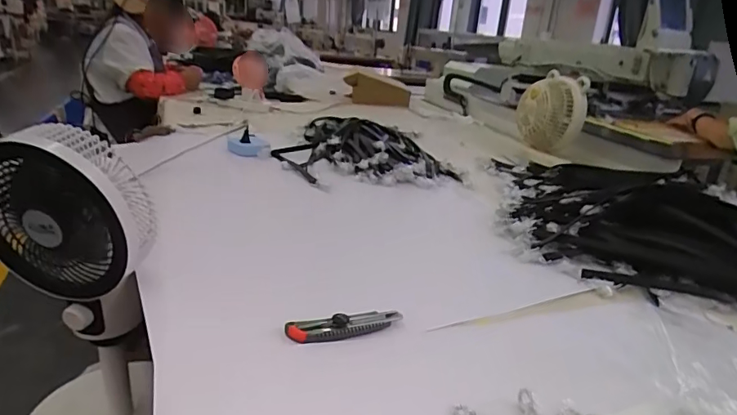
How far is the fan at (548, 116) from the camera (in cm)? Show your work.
Opposite edges: (553, 69), (552, 153)
True span: about 25.1 cm
Span in the image = sqrt((553 - 552)^2 + (153 - 69)^2) = 84 px
Focal length: about 490 px
Depth = focal length * true span / span in the image = 490 * 25.1 / 84 = 146.4 cm
